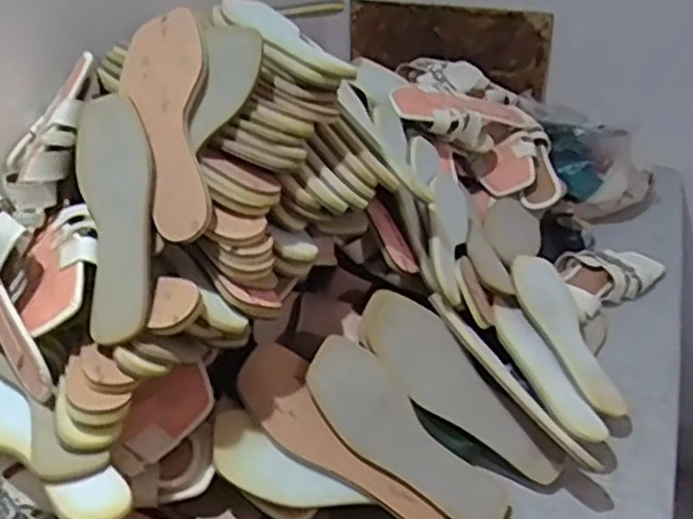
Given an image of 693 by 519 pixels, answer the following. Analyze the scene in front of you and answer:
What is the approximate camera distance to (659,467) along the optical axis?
28.93 inches

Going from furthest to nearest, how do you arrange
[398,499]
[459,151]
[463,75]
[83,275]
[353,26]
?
1. [353,26]
2. [463,75]
3. [459,151]
4. [398,499]
5. [83,275]

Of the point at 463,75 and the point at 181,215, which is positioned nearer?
the point at 181,215

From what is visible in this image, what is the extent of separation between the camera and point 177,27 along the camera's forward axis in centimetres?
66.6

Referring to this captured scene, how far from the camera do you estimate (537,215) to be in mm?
1016

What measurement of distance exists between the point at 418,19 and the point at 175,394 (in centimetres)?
77.0

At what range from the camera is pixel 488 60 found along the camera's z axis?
1276 mm

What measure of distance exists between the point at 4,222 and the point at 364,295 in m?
0.39

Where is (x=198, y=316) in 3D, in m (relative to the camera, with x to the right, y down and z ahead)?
(-0.123, 0.047, 0.599)

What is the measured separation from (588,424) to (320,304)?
0.998 ft

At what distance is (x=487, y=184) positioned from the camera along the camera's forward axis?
40.41 inches

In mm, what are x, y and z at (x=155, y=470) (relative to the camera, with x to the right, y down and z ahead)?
(-173, 191, 654)

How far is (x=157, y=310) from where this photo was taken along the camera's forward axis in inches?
23.35

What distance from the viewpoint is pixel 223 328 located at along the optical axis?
60.7cm

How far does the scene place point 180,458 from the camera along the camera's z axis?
0.66 m

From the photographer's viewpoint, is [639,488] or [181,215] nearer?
[181,215]

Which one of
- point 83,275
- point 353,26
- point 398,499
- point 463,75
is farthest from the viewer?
point 353,26

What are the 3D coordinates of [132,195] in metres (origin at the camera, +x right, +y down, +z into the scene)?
(-0.184, -0.055, 0.620)

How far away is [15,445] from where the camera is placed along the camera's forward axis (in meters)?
0.58

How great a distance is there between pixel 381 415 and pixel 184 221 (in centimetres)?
27.0

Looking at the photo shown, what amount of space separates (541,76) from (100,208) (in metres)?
0.83

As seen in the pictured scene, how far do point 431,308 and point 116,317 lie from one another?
0.34 m

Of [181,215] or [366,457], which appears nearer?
[181,215]
